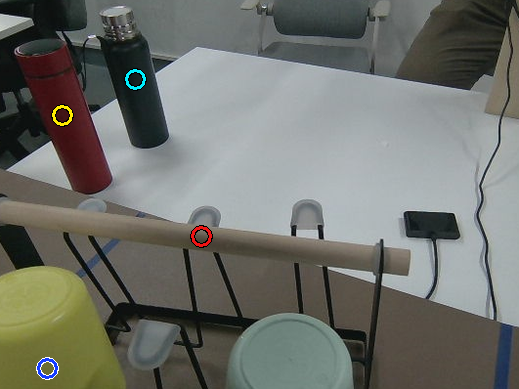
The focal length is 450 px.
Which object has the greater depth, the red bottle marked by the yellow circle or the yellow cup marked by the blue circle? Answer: The red bottle
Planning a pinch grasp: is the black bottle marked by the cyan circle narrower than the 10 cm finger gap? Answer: Yes
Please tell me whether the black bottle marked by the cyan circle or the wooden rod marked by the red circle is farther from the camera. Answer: The black bottle
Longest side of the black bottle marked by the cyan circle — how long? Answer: 23.3 cm
